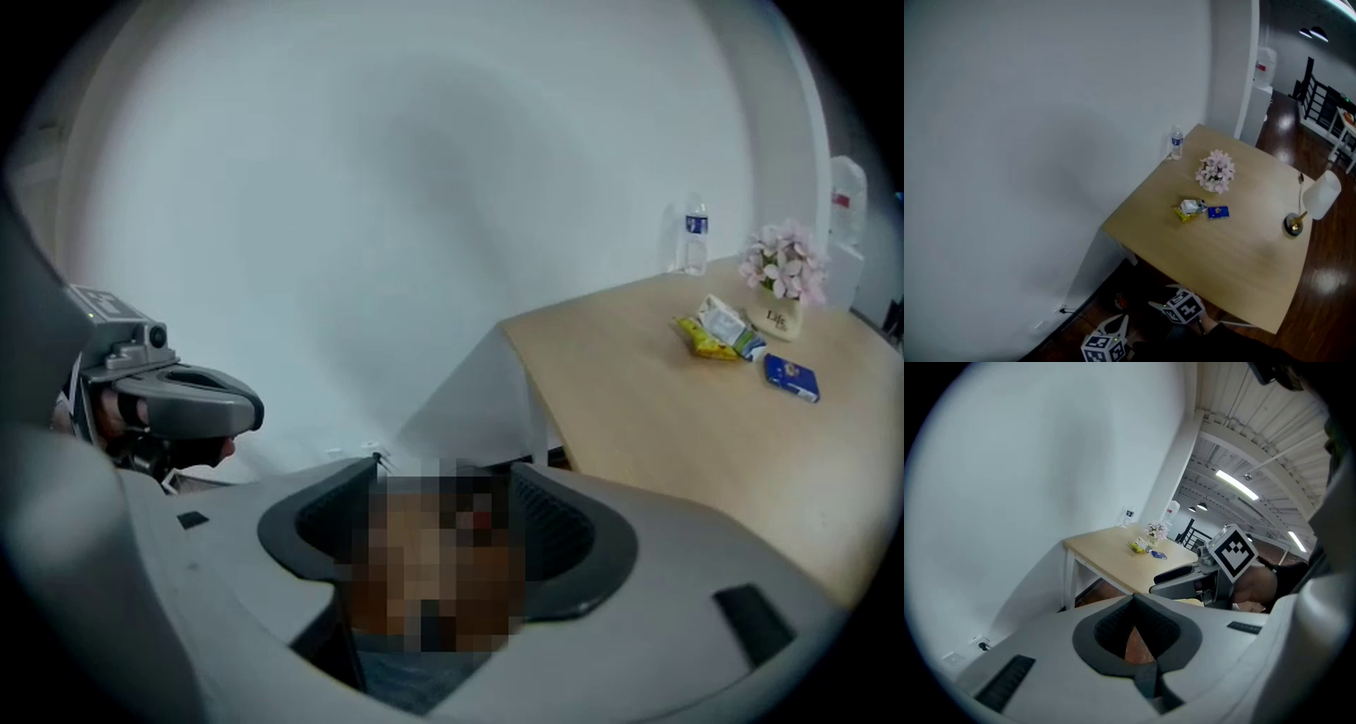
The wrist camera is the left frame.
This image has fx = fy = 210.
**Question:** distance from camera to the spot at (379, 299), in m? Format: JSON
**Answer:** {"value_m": 0.47}

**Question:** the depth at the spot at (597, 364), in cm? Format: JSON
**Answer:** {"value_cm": 28}

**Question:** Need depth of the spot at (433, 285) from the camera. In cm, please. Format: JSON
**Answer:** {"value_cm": 45}

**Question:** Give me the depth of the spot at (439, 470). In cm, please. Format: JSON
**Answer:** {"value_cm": 86}

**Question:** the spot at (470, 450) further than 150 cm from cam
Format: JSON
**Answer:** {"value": false}

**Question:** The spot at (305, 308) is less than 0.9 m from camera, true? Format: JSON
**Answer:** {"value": true}

